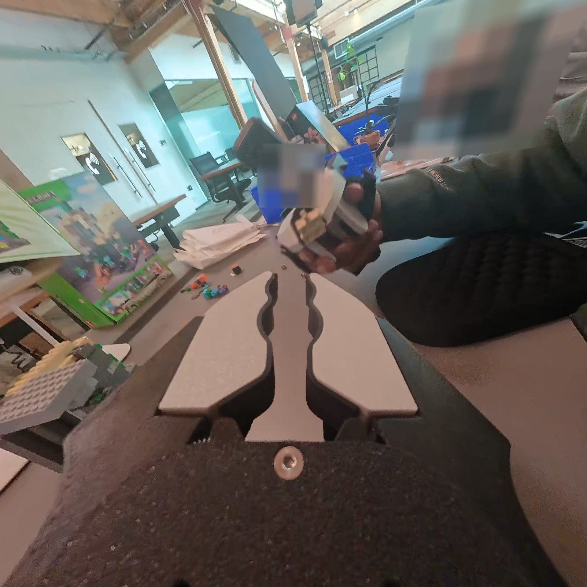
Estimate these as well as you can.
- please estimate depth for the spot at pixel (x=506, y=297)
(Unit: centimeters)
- 20.9 cm
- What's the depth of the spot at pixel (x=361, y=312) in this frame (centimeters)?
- 9.7 cm
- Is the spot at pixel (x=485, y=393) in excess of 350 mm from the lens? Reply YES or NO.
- NO
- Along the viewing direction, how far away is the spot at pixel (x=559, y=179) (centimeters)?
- 23.2 cm
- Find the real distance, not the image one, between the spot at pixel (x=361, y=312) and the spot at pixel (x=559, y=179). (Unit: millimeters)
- 286 mm
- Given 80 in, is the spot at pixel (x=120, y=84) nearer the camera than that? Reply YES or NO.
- NO
